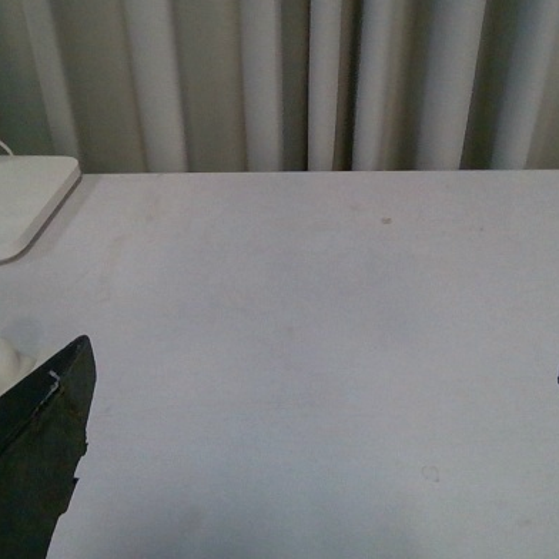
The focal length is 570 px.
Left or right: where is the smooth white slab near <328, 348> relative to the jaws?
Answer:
Horizontally, the smooth white slab near <328, 348> is offset from the gripper to the right.
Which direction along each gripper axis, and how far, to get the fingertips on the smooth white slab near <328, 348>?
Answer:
In the end effector's own frame, reaching the smooth white slab near <328, 348> takes a move of 2.6 cm to the right, 16.5 cm down and 18.1 cm forward.
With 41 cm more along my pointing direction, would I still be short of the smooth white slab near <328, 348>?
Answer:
No.
